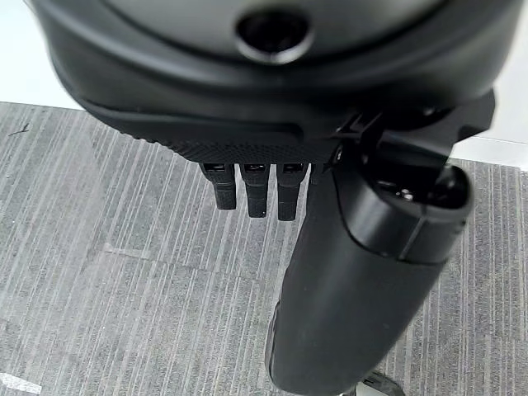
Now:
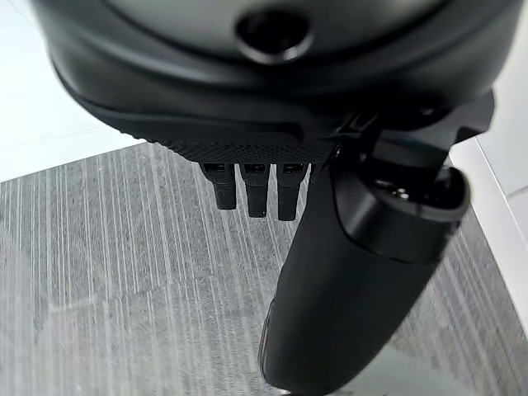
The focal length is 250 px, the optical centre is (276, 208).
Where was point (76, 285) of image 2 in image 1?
[136, 235]
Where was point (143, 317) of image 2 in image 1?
[182, 290]
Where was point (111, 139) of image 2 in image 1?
hidden
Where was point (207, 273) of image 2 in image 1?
[251, 276]
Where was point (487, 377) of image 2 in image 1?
out of view
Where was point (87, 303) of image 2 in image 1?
[138, 256]
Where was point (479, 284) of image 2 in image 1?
out of view
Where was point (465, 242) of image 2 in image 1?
[514, 362]
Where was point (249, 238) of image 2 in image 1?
hidden
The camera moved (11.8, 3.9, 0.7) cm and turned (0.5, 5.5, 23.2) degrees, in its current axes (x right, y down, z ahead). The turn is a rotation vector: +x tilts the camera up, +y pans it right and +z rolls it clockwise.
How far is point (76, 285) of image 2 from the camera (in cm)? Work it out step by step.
In image 1: (136, 235)
Lens distortion: small
Without the rotation = (136, 235) rotated by (-0.5, -5.5, -23.2) degrees = (127, 300)
Disparity in x = 127 − 76 = 51 px
Pixels from centre = 127 − 276 = -149 px
Depth = (focal length × move right − pixels from centre × move ahead) ÷ disparity = (250 × 11.8 − (-149) × 0.7) ÷ 51 = (2950 − (-104.3)) ÷ 51 = 3054.3 ÷ 51 = 59.9 cm
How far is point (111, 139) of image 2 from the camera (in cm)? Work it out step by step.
In image 1: hidden, so can't triangulate
Estimated depth ≈ 67.8 cm
